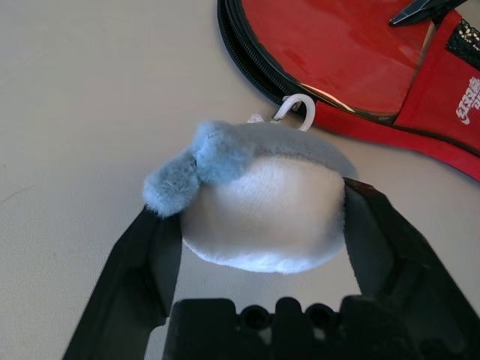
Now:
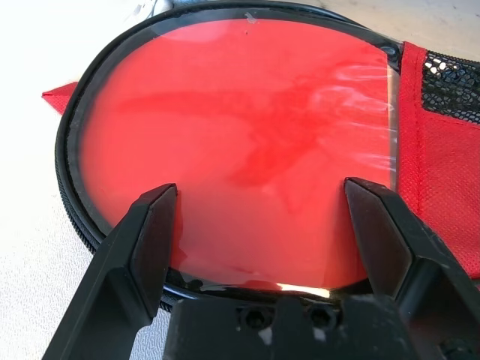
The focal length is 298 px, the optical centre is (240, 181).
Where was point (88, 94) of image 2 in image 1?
out of view
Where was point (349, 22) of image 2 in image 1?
out of view
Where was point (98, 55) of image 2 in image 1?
out of view
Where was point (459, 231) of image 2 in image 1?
[437, 121]
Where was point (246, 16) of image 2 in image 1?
out of view
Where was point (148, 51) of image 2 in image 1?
out of view
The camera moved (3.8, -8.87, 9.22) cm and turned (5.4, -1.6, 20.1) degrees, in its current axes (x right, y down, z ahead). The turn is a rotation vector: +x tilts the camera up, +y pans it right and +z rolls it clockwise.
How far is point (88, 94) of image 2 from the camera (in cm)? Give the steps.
In image 1: out of view, so can't triangulate
Depth ≈ 14.2 cm
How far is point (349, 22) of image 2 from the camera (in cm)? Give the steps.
In image 1: out of view, so can't triangulate
Depth ≈ 17.0 cm
